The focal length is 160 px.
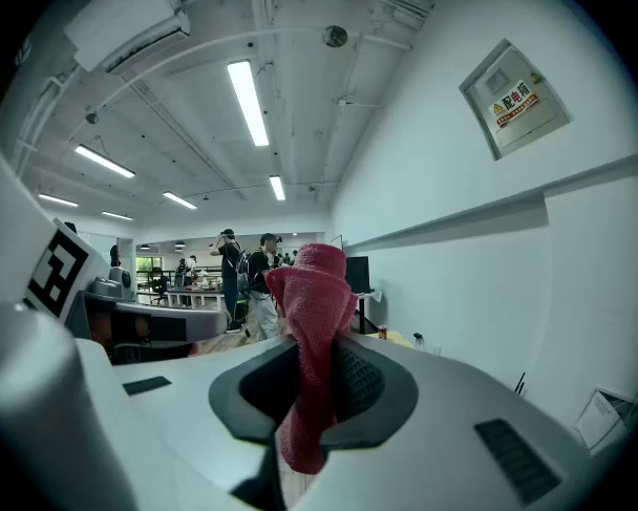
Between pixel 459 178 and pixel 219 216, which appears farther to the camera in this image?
pixel 219 216

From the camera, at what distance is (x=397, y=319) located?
183.3 centimetres

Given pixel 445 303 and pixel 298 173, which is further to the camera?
pixel 298 173

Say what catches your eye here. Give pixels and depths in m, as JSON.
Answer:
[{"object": "cloth", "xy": [307, 355], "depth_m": 0.087}]

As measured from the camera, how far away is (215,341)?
206.3 centimetres

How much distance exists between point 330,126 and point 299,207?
10.695 ft

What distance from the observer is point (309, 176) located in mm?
3840

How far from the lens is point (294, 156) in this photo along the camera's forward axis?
3.00 metres

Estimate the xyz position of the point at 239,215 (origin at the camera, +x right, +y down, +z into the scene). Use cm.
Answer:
(-267.2, -133.4, 492.1)

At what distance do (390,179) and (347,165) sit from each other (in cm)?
185.6

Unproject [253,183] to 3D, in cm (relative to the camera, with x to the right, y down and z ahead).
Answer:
(-185.9, -204.4, 405.1)

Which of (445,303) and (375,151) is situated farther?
(375,151)

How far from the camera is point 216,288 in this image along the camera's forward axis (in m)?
2.59

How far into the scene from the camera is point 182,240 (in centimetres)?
463.4

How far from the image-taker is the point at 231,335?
2352mm

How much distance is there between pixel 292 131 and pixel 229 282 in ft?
9.31

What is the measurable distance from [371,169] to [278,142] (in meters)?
1.83

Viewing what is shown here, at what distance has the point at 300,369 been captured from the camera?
88mm
